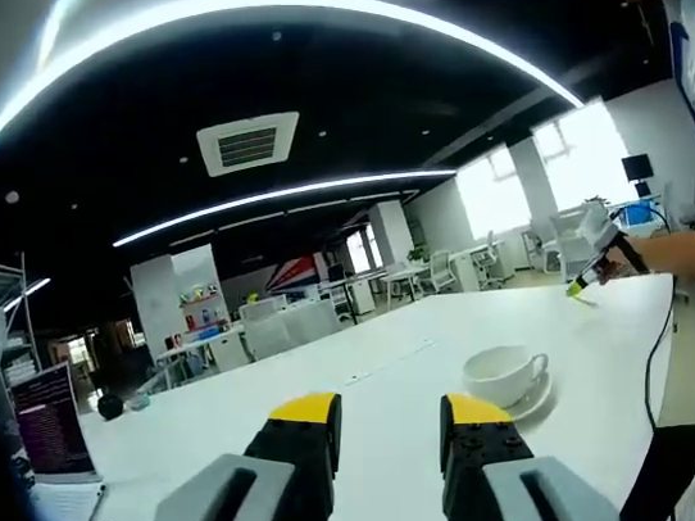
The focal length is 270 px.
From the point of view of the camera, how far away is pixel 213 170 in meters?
2.557

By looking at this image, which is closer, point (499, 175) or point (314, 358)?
point (314, 358)

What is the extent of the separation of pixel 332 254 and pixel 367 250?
0.785m

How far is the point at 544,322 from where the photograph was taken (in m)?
0.503

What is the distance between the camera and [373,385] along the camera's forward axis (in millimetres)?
535

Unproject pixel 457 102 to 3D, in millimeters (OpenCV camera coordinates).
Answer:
(1329, -2068, 2845)

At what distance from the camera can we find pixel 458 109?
3035 millimetres

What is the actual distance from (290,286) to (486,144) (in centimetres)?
483.8

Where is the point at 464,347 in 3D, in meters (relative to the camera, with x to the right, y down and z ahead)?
(0.269, 0.201, 0.564)

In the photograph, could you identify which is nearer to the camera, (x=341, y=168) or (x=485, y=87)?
(x=485, y=87)

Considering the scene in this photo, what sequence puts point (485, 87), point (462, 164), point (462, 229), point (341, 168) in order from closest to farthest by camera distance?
point (485, 87) → point (341, 168) → point (462, 164) → point (462, 229)

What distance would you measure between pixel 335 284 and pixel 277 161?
1772mm

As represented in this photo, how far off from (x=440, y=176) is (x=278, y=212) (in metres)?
3.553

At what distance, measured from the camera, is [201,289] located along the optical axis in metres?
3.666

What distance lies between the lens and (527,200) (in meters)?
4.248

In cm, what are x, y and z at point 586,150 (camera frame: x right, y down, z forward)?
(378.9, -190.0, 284.5)

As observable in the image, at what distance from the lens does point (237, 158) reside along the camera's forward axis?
2536mm

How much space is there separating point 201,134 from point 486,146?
4.869 m

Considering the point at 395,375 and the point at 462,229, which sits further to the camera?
the point at 462,229

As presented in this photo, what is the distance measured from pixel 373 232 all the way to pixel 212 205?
11.998 feet

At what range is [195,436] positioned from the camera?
0.451 m

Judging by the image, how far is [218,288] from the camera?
3784 millimetres

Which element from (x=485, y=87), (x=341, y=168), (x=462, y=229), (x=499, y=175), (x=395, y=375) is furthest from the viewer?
(x=462, y=229)
